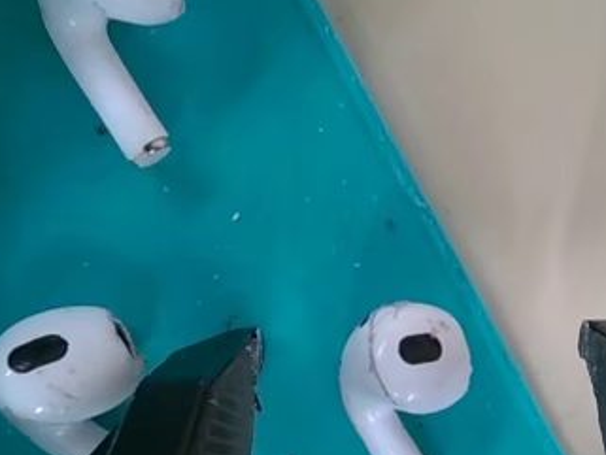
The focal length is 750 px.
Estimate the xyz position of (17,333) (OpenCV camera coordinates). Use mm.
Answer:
(-39, 15, 106)

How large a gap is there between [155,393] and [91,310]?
37 mm

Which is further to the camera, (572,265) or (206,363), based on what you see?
(572,265)

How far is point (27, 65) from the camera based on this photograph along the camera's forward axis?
123mm

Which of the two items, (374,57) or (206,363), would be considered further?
(374,57)

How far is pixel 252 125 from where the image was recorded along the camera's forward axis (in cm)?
12.9

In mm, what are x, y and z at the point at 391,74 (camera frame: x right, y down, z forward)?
(16, -26, 131)

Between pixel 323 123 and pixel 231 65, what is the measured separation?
1.8 cm

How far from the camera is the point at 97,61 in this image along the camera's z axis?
11.3 centimetres

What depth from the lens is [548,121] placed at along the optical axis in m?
0.136

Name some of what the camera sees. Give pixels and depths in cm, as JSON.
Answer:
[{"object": "earbud", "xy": [404, 382], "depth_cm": 10.9}]

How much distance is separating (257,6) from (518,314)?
0.231 ft

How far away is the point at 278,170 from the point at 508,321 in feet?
0.163

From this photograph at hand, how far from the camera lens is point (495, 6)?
135mm

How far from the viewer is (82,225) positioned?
0.408 ft

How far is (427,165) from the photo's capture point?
13.2 cm

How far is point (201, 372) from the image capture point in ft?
0.269
